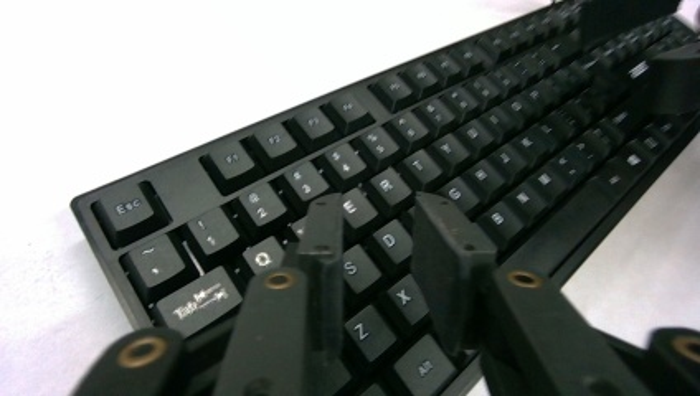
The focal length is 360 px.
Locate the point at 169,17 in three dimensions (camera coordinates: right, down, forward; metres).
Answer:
(-0.100, -0.100, 0.197)

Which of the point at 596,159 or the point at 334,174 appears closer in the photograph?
the point at 334,174

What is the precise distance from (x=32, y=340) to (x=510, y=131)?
0.208 meters

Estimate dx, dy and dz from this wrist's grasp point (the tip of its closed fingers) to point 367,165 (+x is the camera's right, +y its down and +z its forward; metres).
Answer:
(-0.003, -0.021, 0.033)

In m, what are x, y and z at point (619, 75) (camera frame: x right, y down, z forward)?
(0.177, -0.081, 0.233)

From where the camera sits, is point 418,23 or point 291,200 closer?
point 291,200

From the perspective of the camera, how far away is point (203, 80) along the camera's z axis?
0.180 meters

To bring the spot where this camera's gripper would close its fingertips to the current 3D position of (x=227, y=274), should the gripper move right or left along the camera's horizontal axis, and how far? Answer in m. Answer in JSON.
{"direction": "left", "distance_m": 0.049}

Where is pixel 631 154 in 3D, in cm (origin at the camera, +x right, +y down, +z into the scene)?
(15.2, -2.4, 19.2)

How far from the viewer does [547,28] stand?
23.3cm

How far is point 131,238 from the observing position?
0.116 metres

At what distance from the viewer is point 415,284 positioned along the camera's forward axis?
128 mm

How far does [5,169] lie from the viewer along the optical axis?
0.448 ft

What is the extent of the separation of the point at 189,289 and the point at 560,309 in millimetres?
100

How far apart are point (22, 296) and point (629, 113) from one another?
0.300 metres

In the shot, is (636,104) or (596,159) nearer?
(596,159)

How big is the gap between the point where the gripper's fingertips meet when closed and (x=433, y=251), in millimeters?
28

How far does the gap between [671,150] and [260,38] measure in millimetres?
245

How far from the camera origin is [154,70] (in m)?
0.176

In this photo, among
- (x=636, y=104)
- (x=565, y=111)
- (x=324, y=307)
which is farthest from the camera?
(x=636, y=104)

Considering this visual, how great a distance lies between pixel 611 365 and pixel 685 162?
26.2 centimetres

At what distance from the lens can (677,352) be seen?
0.056 m

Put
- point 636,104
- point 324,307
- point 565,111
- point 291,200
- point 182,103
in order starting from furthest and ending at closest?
1. point 636,104
2. point 565,111
3. point 182,103
4. point 291,200
5. point 324,307

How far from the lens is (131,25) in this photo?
0.616ft

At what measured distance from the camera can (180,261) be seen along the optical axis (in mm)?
114

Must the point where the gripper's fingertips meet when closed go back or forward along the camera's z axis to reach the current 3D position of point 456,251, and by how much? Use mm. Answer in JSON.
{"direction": "back", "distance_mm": 38}

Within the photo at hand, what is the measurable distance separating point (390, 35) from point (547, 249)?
162 millimetres
